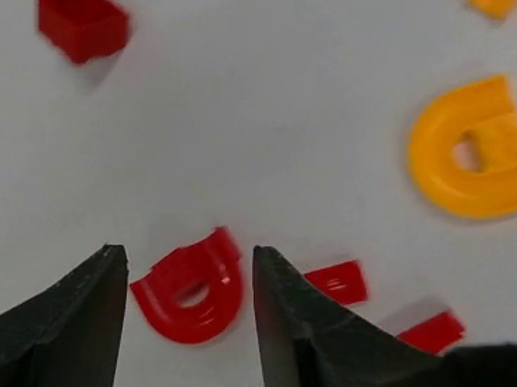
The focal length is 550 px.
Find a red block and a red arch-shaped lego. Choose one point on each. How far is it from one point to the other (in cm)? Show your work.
Red block: at (83, 24), depth ≈ 24.8 cm
Red arch-shaped lego: at (193, 292), depth ≈ 23.7 cm
Offset in the image plane ≈ 12.9 cm
Depth offset = 24.8 − 23.7 = 1.1 cm
Distance = √(offset in the image plane² + depth offset²) = √(12.9² + 1.1²) = 12.9 cm
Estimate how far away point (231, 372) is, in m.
0.239
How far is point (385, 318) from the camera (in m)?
0.211
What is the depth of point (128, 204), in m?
0.268
